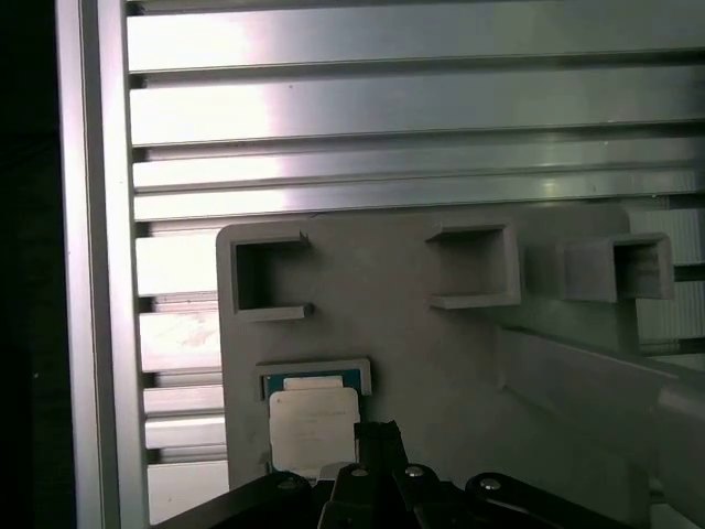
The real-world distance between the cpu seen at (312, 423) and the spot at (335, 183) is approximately 12.3cm.
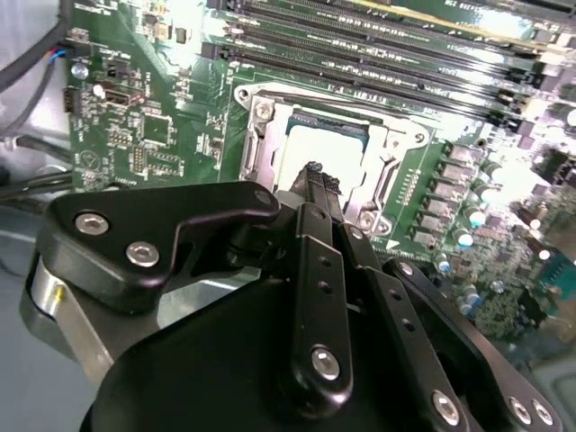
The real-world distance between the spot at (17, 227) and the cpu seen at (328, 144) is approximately 21.5cm.
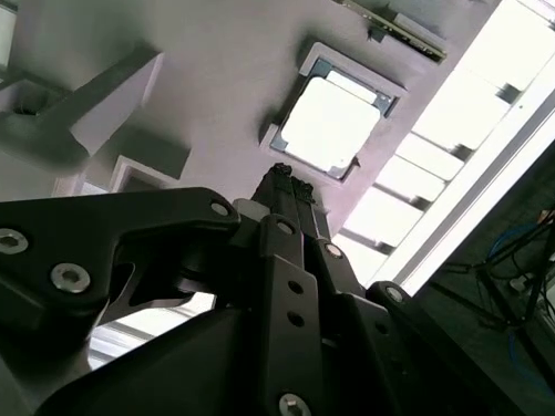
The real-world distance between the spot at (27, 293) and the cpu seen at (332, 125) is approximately 19.8cm.
